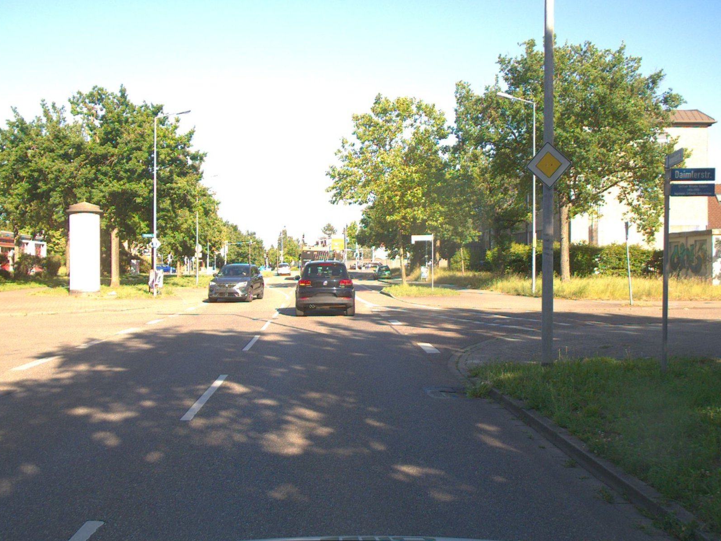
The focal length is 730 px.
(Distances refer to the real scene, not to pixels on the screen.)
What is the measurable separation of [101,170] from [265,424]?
3514cm

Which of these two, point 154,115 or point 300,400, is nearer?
point 300,400

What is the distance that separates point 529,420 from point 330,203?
34647mm

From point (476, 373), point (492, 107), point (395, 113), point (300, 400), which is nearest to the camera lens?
point (300, 400)

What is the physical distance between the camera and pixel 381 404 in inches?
328

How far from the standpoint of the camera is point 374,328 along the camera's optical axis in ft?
59.5

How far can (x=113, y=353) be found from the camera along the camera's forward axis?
1348 cm

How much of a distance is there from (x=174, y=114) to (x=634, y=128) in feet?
71.3

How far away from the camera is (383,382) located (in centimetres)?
995

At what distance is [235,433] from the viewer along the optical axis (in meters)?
6.86

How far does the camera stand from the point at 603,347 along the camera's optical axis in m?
13.2

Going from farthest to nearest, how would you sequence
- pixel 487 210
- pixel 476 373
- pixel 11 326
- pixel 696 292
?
pixel 487 210
pixel 696 292
pixel 11 326
pixel 476 373

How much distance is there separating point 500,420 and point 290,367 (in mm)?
4400

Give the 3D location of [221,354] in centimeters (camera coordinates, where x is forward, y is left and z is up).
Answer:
(1304, 250, -144)

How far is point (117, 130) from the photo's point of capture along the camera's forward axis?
1511 inches

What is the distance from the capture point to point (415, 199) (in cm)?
3897

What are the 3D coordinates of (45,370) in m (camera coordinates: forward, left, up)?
(11.40, 4.99, -1.51)

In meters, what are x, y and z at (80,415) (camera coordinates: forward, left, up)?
(7.58, 2.95, -1.45)

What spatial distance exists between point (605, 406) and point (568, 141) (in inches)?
1073

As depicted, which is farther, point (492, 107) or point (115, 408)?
point (492, 107)

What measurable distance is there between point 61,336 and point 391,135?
26124 mm

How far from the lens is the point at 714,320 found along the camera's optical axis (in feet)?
64.8

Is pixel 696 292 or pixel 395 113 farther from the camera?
pixel 395 113
